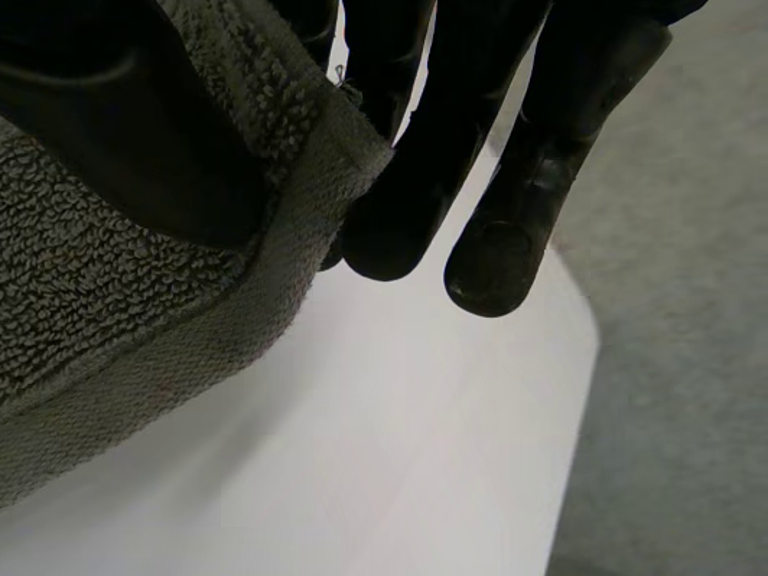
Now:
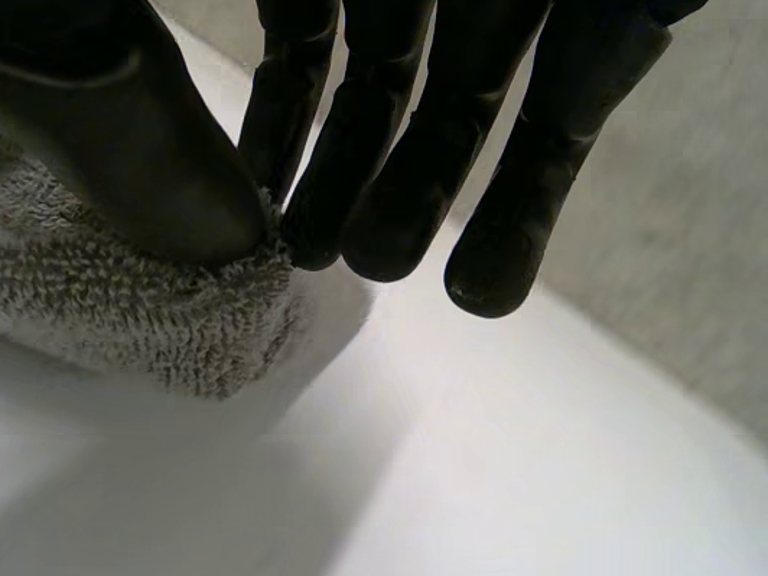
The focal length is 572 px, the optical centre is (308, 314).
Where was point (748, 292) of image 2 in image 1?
[651, 180]
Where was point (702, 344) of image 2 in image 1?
[593, 218]
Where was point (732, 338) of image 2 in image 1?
[620, 220]
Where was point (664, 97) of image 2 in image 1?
out of view
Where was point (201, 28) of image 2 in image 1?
out of view
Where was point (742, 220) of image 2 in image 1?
[676, 105]
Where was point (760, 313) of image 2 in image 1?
[652, 204]
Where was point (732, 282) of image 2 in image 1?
[642, 166]
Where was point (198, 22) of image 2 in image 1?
out of view
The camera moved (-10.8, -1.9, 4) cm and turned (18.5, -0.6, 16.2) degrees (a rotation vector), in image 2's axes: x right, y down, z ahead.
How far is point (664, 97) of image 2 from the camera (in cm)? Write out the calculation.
Match in image 1: out of view, so can't triangulate
Depth ≈ 54.3 cm
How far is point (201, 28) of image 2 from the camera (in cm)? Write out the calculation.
Match in image 1: out of view, so can't triangulate
Depth ≈ 72.2 cm
